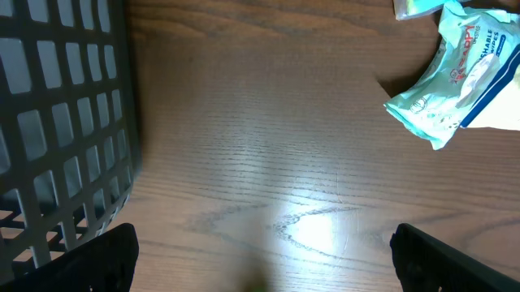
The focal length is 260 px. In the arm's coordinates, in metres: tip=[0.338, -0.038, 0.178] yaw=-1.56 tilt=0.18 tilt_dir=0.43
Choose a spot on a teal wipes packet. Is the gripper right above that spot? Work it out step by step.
Teal wipes packet: at (479, 32)
Where the gripper would land: (274, 126)
Offset right in the picture ≈ 0.153 m
Offset up in the picture ≈ 0.088 m
Picture right, in the arm's axes = (cos(yaw), sin(yaw)) = (cos(-1.56), sin(-1.56)) = (0.011, -1.000)
Picture up, in the arm's axes = (-sin(yaw), cos(yaw)) = (1.000, 0.011)
Move = offset right × picture right + offset up × picture up = 0.153 × (0.011, -1.000) + 0.088 × (1.000, 0.011) = (0.090, -0.152) m
Goal = tip + move = (0.338, -0.038) + (0.090, -0.152) = (0.428, -0.190) m
Length of the move = √(0.090² + (-0.152)²) = 0.177 m
Lined up (within 0.02 m)? 0.177 ≥ 0.02, so no
